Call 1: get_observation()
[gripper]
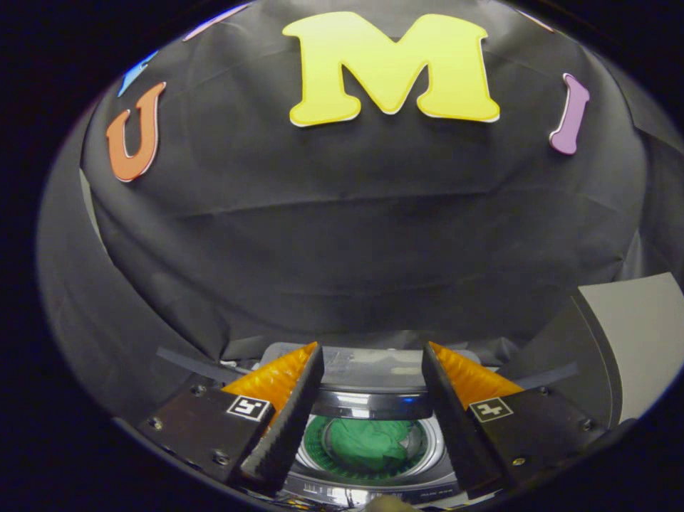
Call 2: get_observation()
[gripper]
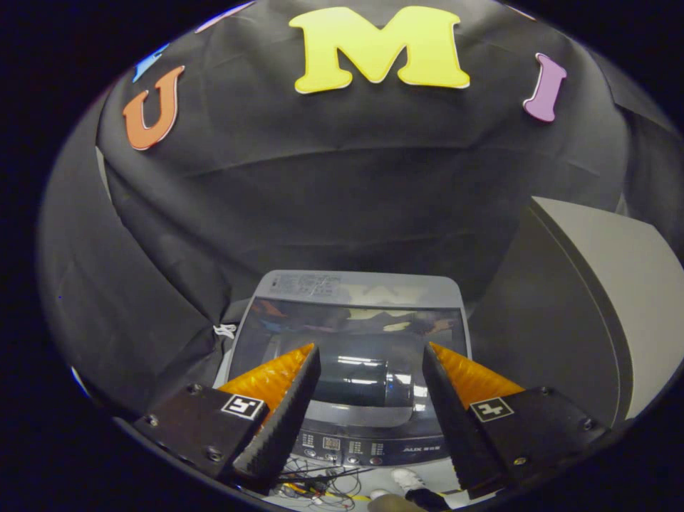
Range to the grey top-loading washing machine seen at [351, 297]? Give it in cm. approx. 34.0 centimetres
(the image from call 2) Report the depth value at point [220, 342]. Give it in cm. approx. 99.5 centimetres
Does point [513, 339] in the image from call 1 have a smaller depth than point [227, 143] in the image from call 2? no
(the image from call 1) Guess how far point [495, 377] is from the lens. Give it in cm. approx. 8.2 centimetres
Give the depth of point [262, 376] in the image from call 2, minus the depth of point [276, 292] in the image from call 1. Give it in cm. -52.9 centimetres
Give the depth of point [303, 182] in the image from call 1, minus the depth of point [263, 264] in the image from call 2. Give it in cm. -37.2 centimetres
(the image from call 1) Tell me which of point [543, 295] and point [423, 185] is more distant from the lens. point [543, 295]
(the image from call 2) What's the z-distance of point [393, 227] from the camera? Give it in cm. approx. 61.9 centimetres
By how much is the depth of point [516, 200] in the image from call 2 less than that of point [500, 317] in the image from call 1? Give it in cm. 12.7 centimetres
